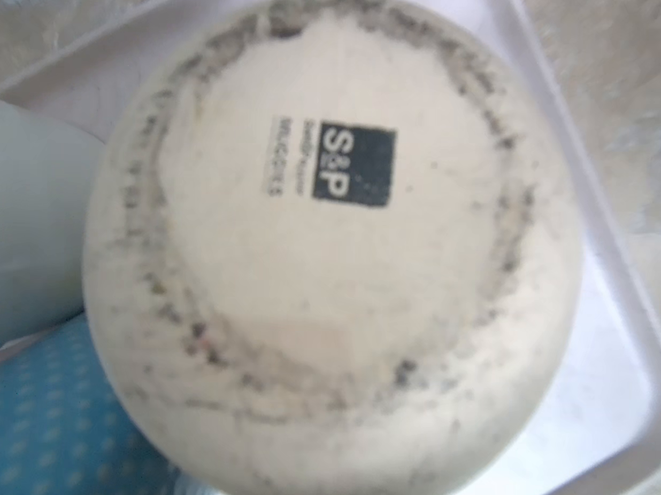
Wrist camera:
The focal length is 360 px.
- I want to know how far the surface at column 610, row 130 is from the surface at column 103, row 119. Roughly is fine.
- Roughly 21 cm.
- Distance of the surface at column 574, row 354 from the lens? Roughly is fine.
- The surface at column 574, row 354 sits about 16 cm away.
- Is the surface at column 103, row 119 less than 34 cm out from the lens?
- Yes
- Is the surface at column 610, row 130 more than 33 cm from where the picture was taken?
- No
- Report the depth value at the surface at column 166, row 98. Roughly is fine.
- The surface at column 166, row 98 sits about 6 cm away.
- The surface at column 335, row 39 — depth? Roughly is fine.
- Approximately 6 cm.
